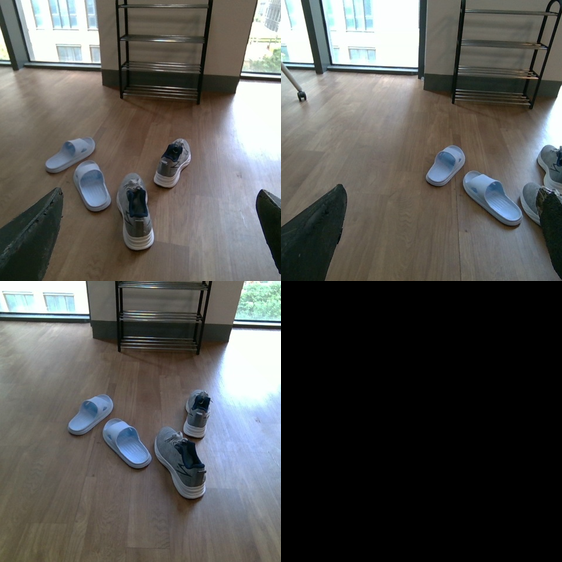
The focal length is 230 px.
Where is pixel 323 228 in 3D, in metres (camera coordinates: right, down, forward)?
(-0.033, 0.030, 0.077)

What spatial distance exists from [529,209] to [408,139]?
0.571 meters

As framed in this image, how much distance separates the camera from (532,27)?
4.407ft

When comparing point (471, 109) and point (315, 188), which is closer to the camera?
point (315, 188)

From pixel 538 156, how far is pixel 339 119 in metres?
0.974

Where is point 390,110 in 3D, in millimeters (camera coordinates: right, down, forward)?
(-179, -172, 1339)

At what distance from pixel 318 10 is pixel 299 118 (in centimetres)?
108.5

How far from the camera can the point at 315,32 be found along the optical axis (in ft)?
6.035

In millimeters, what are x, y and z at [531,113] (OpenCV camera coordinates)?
(612, -148, 1308)

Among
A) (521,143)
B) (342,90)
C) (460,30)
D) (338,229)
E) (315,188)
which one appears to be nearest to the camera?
(338,229)

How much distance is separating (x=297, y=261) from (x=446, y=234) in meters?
0.629

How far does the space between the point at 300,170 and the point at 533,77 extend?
55.03 inches

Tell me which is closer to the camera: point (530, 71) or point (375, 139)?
point (375, 139)

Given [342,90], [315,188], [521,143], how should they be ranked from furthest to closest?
1. [342,90]
2. [521,143]
3. [315,188]

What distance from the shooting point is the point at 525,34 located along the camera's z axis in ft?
4.467

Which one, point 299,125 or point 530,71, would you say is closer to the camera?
point 299,125

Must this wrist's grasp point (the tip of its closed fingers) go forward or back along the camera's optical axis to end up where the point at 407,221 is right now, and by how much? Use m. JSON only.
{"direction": "forward", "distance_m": 0.576}

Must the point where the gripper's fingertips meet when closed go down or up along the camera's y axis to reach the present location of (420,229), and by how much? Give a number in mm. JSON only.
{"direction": "down", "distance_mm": 228}

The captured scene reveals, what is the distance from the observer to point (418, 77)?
1.841 m

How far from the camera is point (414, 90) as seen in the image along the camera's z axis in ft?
5.237

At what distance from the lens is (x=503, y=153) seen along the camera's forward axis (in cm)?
97.0

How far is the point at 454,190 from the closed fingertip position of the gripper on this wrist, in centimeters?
70.8

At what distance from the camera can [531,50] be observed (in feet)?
4.724

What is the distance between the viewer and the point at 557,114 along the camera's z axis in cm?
130.3

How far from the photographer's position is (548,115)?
1.288 meters

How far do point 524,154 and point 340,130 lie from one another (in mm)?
853

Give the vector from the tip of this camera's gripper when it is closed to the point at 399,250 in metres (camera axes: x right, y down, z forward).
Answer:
(-0.066, 0.264, 0.499)
